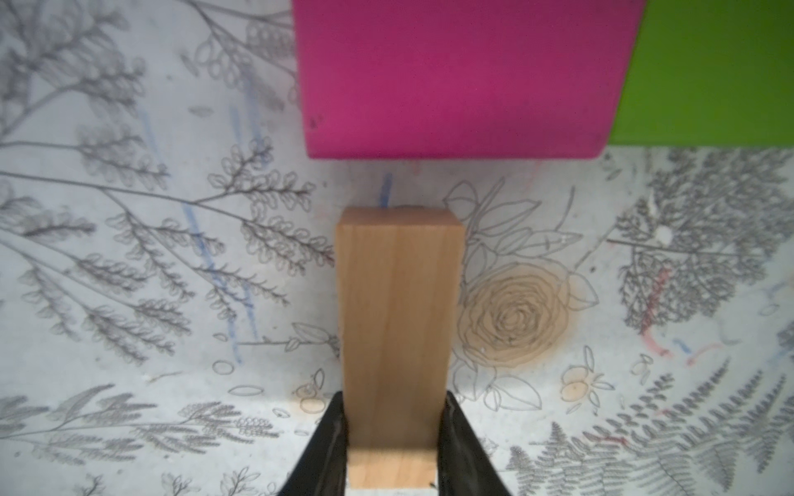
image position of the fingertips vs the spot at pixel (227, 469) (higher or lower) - higher
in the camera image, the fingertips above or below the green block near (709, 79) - below
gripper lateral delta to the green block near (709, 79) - 6.2 centimeters right
